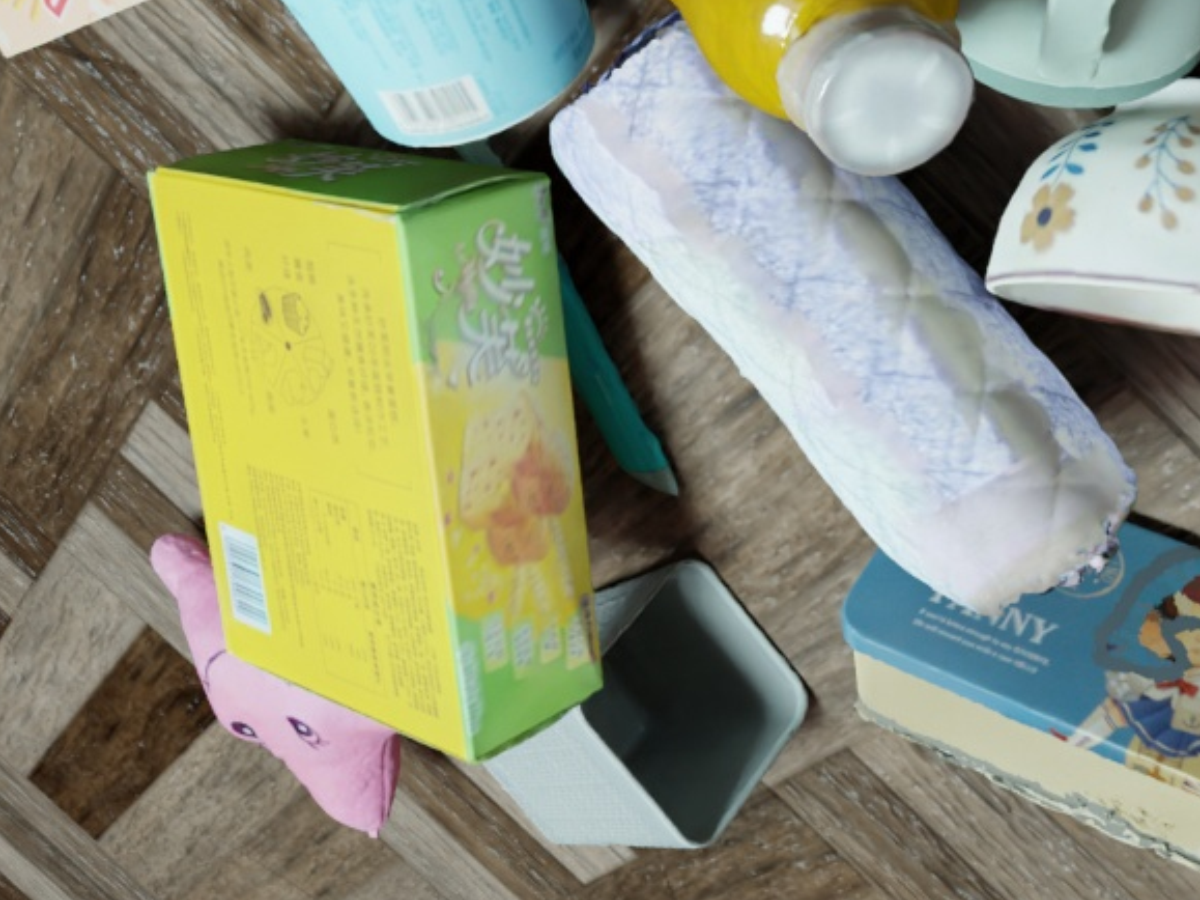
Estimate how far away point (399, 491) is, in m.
0.68
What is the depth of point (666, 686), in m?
0.76
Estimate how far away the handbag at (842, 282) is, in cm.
57.0
